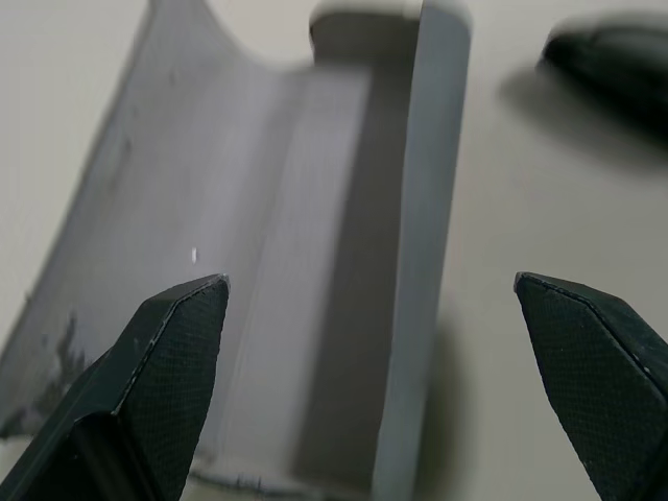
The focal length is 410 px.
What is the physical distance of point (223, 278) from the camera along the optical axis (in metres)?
0.101

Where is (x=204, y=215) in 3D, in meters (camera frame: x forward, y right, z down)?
(0.145, -0.045, -0.013)

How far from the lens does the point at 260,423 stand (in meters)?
0.111

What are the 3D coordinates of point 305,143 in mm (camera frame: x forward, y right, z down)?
(150, -10, -40)

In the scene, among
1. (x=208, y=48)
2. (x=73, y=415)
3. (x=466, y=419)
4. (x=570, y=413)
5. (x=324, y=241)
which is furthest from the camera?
(x=208, y=48)

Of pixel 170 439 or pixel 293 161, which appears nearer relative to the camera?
pixel 170 439

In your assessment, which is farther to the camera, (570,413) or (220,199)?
(220,199)

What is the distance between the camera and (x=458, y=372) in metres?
0.108

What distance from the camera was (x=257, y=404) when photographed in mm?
114

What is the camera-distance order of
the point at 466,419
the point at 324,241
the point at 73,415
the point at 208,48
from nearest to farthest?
the point at 73,415, the point at 466,419, the point at 324,241, the point at 208,48

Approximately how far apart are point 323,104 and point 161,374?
0.394ft

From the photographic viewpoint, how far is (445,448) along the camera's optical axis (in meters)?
0.103

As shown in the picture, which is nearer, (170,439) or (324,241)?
(170,439)

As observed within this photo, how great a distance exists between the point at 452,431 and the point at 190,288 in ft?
0.241

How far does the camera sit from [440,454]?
0.336 feet

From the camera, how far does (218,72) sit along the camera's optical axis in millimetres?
170

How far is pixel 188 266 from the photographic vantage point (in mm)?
137

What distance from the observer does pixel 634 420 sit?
0.061 m

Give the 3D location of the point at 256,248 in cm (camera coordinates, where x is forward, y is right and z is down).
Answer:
(13.7, -2.5, -0.1)

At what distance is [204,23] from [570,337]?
187 mm

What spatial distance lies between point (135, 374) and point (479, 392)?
8.3 centimetres

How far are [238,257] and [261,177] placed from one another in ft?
0.102

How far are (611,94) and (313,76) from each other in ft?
0.344
